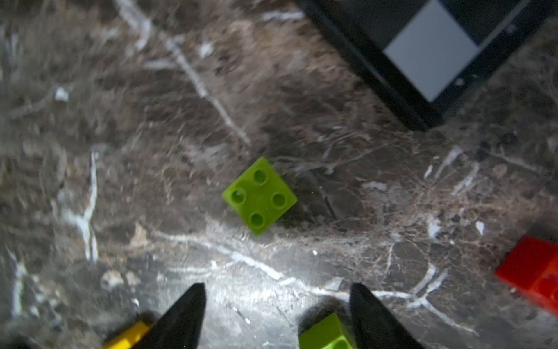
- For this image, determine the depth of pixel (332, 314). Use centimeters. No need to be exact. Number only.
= 14
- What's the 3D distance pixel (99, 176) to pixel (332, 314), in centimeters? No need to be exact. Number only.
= 18
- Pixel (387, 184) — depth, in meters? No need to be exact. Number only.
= 0.13
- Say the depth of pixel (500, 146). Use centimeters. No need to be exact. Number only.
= 13
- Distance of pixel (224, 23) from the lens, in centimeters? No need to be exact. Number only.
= 12
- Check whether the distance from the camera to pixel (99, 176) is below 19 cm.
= Yes.
